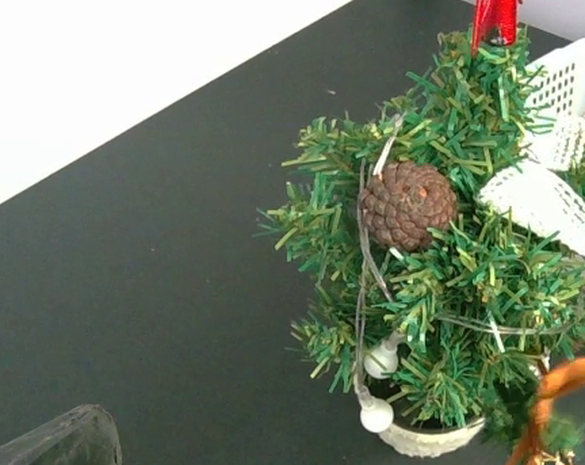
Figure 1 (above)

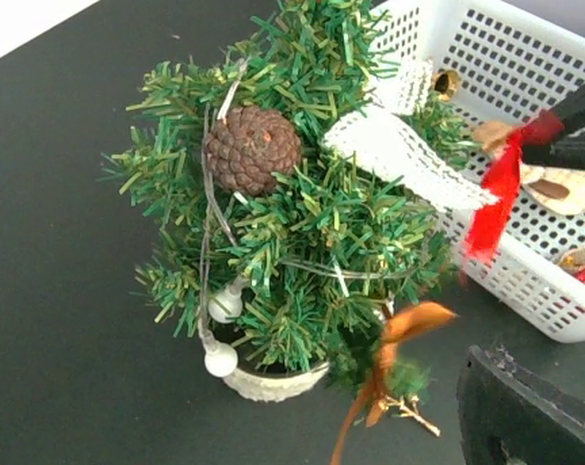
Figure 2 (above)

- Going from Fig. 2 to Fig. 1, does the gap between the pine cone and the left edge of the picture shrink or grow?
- grow
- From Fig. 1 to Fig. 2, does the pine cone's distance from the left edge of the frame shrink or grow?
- shrink
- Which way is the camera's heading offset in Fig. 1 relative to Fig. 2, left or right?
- left
